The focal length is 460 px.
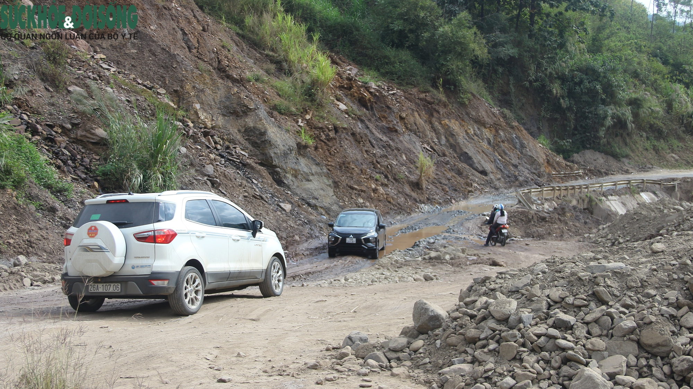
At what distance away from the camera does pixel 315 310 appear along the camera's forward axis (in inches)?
294

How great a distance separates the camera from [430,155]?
30.9 m

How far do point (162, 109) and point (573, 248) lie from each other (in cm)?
1509

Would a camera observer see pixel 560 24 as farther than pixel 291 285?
Yes

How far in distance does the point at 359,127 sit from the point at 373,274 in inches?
632

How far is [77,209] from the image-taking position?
11.9m

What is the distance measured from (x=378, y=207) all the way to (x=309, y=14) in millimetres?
19106

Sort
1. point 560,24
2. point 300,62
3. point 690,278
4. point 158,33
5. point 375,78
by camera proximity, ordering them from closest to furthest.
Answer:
1. point 690,278
2. point 158,33
3. point 300,62
4. point 375,78
5. point 560,24

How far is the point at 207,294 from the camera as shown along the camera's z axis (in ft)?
26.8

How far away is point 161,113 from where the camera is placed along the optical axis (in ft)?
47.1

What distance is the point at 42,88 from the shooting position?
14242 millimetres

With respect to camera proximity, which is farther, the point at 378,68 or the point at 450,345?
the point at 378,68

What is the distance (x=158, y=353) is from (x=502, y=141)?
36956mm

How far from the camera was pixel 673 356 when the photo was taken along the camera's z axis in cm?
386

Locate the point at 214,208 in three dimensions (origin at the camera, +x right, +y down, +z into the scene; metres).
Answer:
(-2.16, 0.23, 7.53)

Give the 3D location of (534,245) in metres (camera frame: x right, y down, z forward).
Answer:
(6.68, 1.81, 16.33)

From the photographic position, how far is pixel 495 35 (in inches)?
1654

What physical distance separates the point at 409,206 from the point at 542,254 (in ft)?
32.7

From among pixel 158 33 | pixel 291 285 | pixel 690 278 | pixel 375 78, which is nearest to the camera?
pixel 690 278

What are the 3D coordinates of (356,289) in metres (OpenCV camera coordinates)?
(0.21, 2.03, 9.86)

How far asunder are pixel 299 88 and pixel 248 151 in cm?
649

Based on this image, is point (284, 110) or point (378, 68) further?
point (378, 68)

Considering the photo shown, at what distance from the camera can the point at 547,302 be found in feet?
15.0
